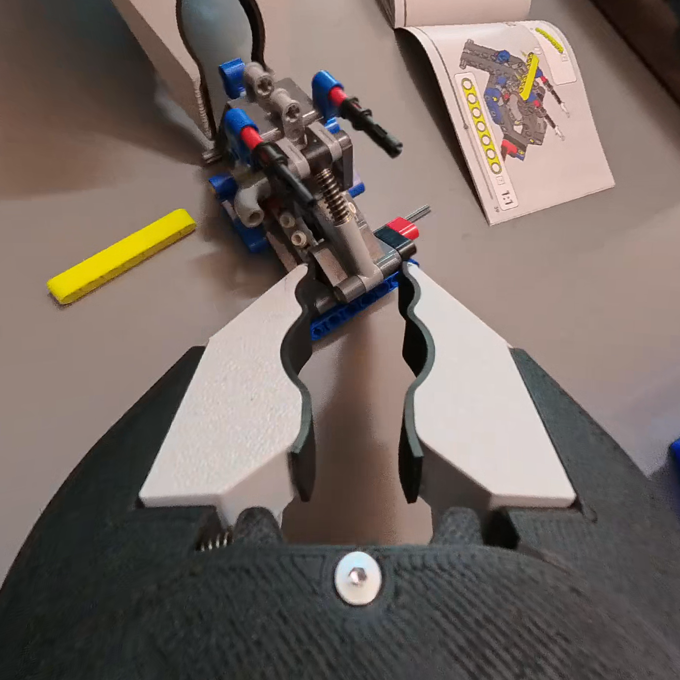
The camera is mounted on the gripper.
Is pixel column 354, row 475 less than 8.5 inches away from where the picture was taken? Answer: Yes
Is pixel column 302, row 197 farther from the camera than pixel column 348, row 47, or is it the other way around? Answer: The more distant is pixel column 348, row 47.
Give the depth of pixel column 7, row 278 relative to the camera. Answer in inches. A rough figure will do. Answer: Somewhere near 6 inches.
